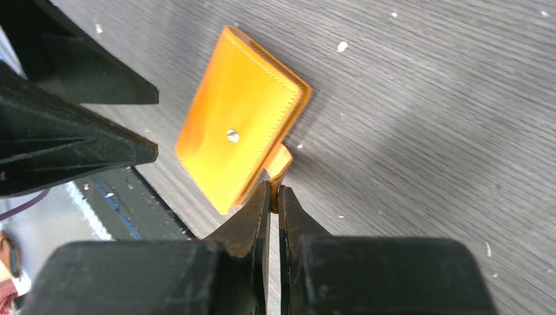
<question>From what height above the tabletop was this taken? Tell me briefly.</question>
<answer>The camera is at 154 millimetres.</answer>
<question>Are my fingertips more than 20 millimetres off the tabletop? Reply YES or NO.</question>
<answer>YES</answer>
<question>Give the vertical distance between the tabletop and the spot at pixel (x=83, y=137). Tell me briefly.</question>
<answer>Its height is 88 millimetres.</answer>
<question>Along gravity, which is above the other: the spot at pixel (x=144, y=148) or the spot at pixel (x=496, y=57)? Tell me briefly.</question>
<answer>It's the spot at pixel (x=144, y=148).</answer>
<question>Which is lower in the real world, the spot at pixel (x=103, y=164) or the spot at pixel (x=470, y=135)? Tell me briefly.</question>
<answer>It's the spot at pixel (x=470, y=135).</answer>
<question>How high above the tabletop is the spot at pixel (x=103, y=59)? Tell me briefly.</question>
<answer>Its height is 62 millimetres.</answer>
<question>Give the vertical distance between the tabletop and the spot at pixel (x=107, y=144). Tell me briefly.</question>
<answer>It's 78 millimetres up.</answer>
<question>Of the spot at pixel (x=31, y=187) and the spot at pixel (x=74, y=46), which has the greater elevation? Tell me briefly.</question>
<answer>The spot at pixel (x=31, y=187) is higher.</answer>
